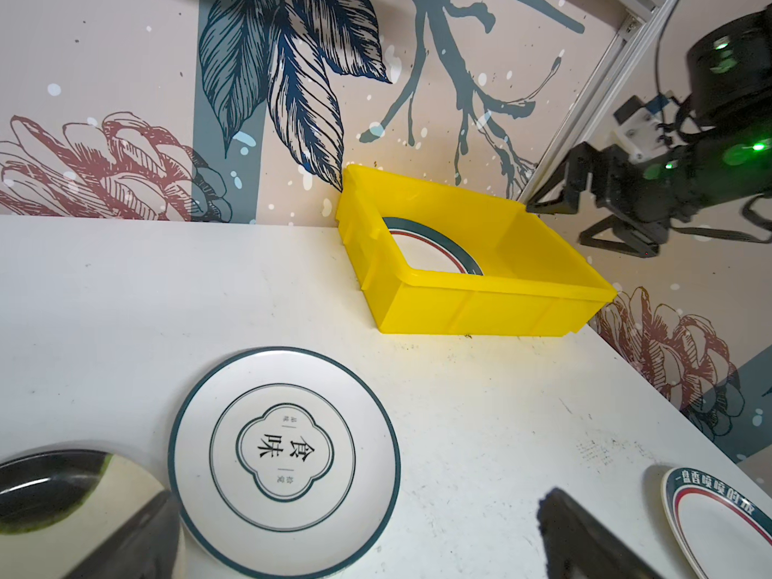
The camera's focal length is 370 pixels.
> The plate seen at x=285, y=451, relative to the gripper: left side or right side?
Left.
> After going 200 millimetres forward, am I still short of the yellow plastic bin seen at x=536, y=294? Reply YES or NO.
YES.
> Tell me how far into the scene the plate seen at x=285, y=451 sits, measured from the camera.
Approximately 300 millimetres.
